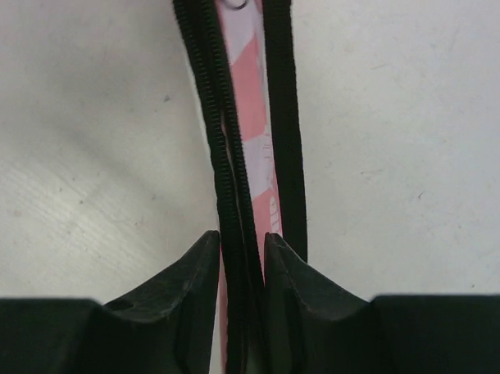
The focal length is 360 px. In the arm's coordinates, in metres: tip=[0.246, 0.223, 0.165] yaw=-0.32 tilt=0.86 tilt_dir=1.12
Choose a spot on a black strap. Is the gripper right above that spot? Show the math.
Black strap: pixel (280, 67)
Spot straight below the gripper: (213, 211)
Error right in the image ≈ 0.059 m
Error up in the image ≈ 0.130 m
Image right, in the arm's axes = (cos(yaw), sin(yaw)) = (cos(-0.32), sin(-0.32)) = (0.949, -0.315)
Image up, in the arm's axes = (-sin(yaw), cos(yaw)) = (0.315, 0.949)
Move = error right * image right + error up * image up = 0.059 * (0.949, -0.315) + 0.130 * (0.315, 0.949) = (0.097, 0.105) m
New position = tip + move = (0.246, 0.223) + (0.097, 0.105) = (0.343, 0.328) m
Length of the move = sqrt(0.097^2 + 0.105^2) = 0.143 m
Lined up (within 0.02 m)? 0.143 >= 0.02, so no
